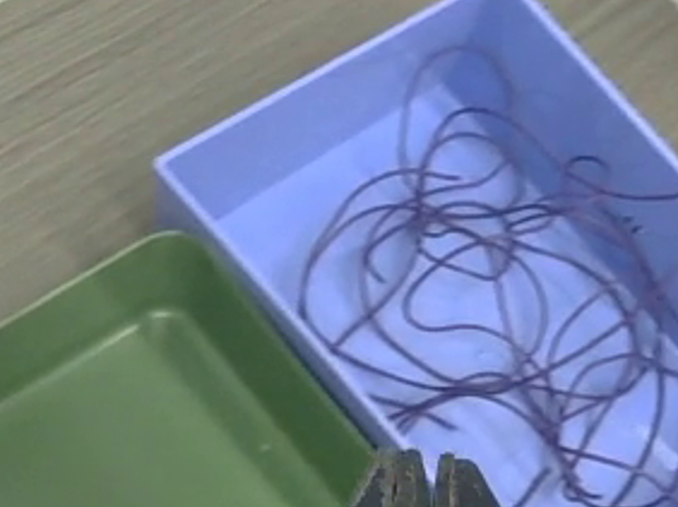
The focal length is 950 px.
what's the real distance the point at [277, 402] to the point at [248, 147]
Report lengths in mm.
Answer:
The straight-line distance between the point at [277, 402] and the point at [248, 147] is 92 mm.
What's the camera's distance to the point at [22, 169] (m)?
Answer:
The point at [22, 169] appears at a camera distance of 0.384 m.
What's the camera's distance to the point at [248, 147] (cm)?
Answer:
The point at [248, 147] is at a depth of 35.0 cm.
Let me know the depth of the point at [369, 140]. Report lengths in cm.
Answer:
The camera is separated from the point at [369, 140] by 41.6 cm.
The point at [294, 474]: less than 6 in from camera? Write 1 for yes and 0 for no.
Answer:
0
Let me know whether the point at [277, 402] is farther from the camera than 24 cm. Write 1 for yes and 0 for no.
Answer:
1
